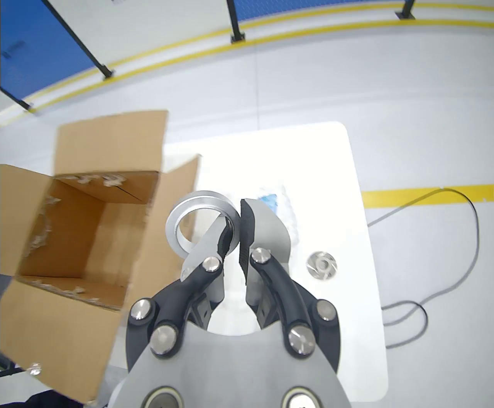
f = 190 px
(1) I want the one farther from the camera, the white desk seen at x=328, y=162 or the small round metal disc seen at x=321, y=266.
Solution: the white desk
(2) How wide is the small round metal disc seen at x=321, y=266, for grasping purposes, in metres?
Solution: 0.057 metres
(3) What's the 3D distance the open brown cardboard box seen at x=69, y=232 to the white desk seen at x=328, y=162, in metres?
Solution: 0.652 metres
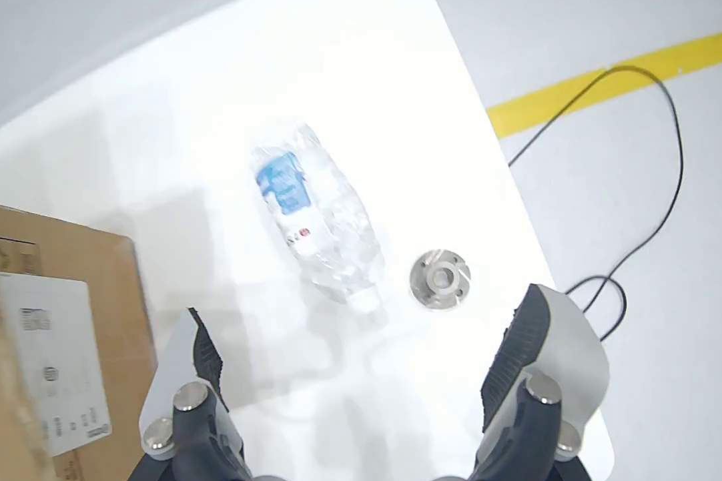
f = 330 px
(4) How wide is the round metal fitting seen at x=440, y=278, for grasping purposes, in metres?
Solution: 0.057 metres
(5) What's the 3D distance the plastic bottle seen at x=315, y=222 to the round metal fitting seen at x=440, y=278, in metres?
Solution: 0.126 metres
